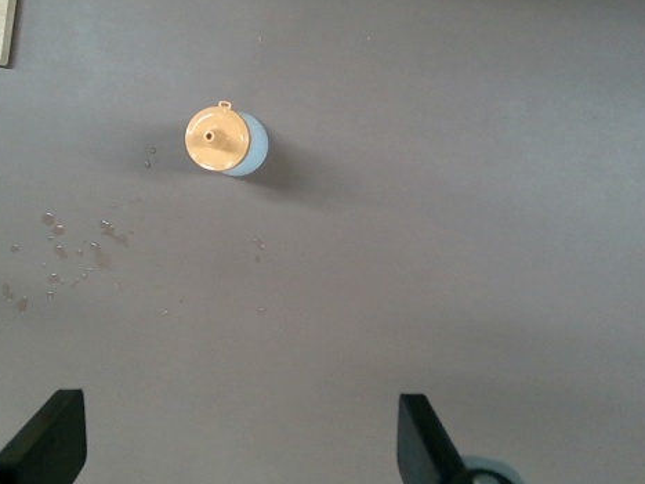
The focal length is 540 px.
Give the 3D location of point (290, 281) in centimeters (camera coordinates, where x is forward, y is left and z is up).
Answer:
(61.4, 3.7, -4.4)

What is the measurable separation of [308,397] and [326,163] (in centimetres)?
27.1

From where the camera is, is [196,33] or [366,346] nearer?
[196,33]

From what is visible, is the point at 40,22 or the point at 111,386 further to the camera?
the point at 111,386

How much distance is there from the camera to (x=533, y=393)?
2.108ft

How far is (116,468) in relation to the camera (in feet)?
2.098

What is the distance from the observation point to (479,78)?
23.18 inches

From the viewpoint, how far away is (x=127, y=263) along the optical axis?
1.983 feet

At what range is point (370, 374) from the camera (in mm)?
633

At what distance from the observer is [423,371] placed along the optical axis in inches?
24.97

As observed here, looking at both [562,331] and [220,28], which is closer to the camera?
[220,28]

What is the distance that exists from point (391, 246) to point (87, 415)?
411 mm

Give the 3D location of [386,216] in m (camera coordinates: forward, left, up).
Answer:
(0.607, -0.070, 0.029)

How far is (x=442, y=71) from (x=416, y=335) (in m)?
0.297

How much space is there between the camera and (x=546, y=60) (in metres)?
0.589

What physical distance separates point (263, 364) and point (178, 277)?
14.1 cm

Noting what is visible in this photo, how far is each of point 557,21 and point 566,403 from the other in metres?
0.429

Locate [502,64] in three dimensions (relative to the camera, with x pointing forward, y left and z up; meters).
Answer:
(0.588, -0.195, 0.195)

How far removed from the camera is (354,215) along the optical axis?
0.606 metres

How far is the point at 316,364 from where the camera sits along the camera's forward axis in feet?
2.064

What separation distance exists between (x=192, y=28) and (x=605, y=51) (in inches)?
17.79
